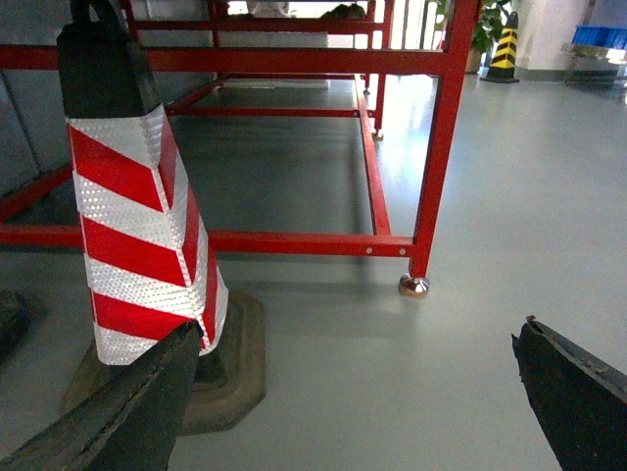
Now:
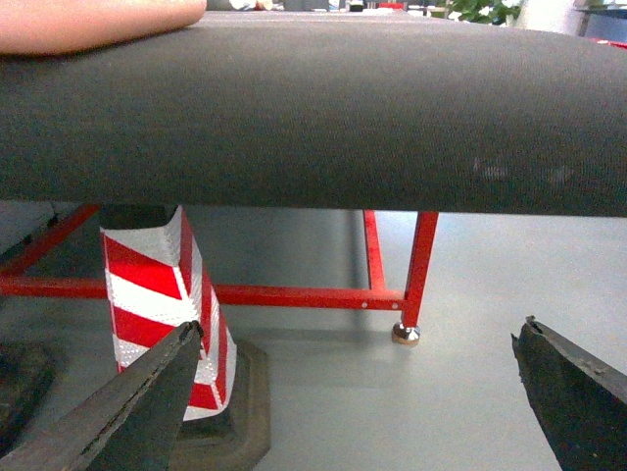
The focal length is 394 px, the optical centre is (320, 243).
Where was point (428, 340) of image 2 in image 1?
[437, 293]
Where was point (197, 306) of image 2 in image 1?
[181, 224]
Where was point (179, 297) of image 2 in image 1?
[160, 208]
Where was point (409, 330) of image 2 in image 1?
[417, 281]
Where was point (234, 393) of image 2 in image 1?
[225, 338]
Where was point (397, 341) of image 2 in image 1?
[404, 293]
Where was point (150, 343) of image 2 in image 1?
[127, 267]
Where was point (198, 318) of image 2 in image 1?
[182, 240]
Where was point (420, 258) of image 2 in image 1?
[431, 195]
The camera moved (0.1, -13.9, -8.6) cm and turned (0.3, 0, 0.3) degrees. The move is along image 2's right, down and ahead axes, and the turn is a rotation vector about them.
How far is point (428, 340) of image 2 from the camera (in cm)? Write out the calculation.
Same point in image 1: (437, 293)
Lens distortion: small
With the camera's turn undone = (437, 293) rotated by (-0.3, 0, -0.3) degrees = (437, 294)
Disparity in y = 294 − 340 = -46 px
Pixels from centre = 294 − 243 = 51 px
Depth = (focal length × move down − pixels from centre × move ahead) ÷ disparity = (394 × (-13.9) − 51 × (-8.6)) ÷ (-46) = (-5476.6 − (-438.6)) ÷ (-46) = -5038 ÷ (-46) = 109.5 cm
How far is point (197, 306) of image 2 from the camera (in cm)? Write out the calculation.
Same point in image 1: (181, 224)
Lens distortion: small
With the camera's turn undone = (181, 224) rotated by (-0.3, 0, -0.3) degrees = (181, 227)
Disparity in y = 227 − 306 = -79 px
Pixels from centre = 227 − 243 = -16 px
Depth = (focal length × move down − pixels from centre × move ahead) ÷ disparity = (394 × (-13.9) − (-16) × (-8.6)) ÷ (-79) = (-5476.6 − 137.6) ÷ (-79) = -5614.2 ÷ (-79) = 71.1 cm
